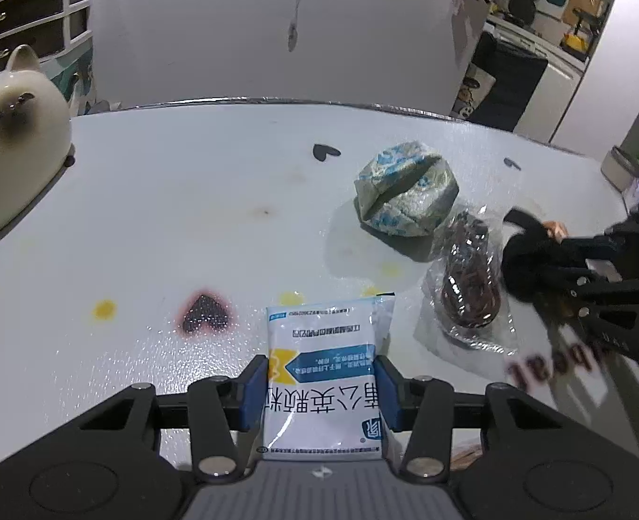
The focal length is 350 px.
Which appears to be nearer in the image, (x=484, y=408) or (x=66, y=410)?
(x=484, y=408)

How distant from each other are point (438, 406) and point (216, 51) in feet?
3.300

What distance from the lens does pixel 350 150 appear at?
0.334 meters

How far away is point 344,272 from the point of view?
0.228 m

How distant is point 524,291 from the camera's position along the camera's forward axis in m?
0.240

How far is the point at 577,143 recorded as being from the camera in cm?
153.0

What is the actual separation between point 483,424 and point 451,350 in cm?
12.2

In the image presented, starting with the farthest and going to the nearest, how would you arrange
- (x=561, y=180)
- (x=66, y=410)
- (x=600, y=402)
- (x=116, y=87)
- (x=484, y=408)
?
(x=116, y=87) → (x=561, y=180) → (x=600, y=402) → (x=66, y=410) → (x=484, y=408)

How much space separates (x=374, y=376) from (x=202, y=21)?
0.971 meters

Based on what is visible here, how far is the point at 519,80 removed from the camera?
1.087m

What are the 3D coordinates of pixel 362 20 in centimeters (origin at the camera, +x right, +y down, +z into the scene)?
(12.0, -68.2, 82.8)

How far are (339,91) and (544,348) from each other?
97.7 centimetres

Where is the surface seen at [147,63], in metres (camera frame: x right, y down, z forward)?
(-0.474, -0.552, 0.779)

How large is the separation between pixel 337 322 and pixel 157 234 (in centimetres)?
14.3

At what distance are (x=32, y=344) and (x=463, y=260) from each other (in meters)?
0.278

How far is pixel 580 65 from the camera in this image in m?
1.367

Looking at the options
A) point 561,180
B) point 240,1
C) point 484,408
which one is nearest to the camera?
point 484,408

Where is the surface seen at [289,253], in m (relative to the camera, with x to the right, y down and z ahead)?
(-0.020, -0.004, 0.231)

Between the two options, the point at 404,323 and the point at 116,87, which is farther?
the point at 116,87

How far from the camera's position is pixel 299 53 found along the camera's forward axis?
875mm

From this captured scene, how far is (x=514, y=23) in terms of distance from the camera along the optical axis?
1.919m

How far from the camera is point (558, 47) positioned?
1.485 meters
